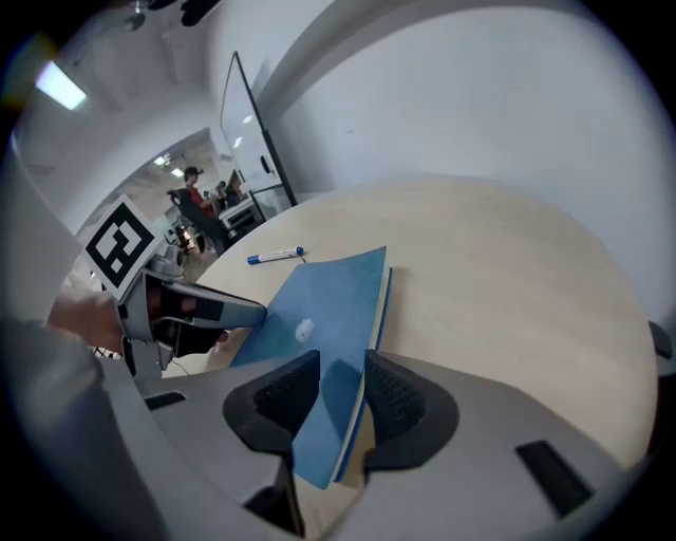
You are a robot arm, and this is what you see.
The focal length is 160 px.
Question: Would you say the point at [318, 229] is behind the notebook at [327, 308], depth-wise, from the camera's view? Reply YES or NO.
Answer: YES

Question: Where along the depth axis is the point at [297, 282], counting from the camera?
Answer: 0.212 m

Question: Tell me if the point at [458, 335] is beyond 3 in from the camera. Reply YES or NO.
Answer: YES

